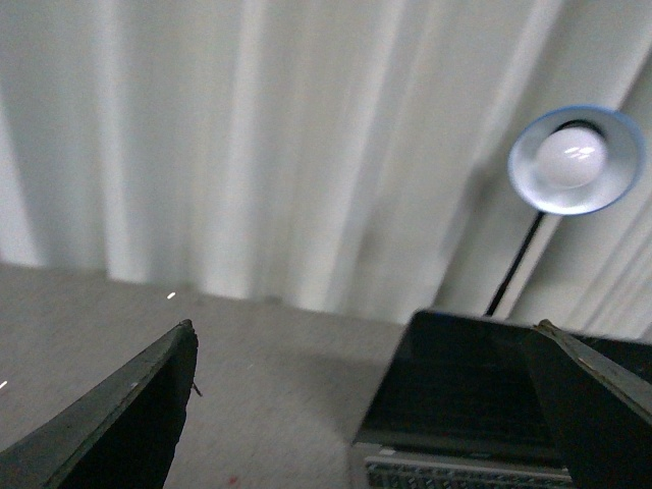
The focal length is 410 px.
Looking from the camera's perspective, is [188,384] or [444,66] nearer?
[188,384]

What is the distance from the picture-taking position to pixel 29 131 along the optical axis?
50.8 cm

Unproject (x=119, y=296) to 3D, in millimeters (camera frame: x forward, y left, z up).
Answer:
(578, 294, -66)

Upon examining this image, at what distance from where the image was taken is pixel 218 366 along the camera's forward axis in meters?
0.505

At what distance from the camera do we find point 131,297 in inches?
22.93

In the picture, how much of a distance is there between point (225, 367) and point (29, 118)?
0.395m

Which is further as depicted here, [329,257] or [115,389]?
[329,257]

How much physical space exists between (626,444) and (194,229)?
0.586m

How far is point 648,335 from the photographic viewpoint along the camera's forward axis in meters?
0.711

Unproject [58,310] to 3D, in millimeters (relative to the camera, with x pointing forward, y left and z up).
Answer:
(529, 350, -78)

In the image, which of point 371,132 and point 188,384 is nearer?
point 188,384

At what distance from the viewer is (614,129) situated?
0.401 meters

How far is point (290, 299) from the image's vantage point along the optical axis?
2.143 ft

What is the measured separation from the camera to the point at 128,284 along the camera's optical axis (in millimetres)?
609

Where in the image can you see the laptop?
(448,408)

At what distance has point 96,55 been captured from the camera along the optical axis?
462 mm

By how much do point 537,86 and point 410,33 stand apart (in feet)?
0.607

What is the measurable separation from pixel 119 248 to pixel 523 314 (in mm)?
651
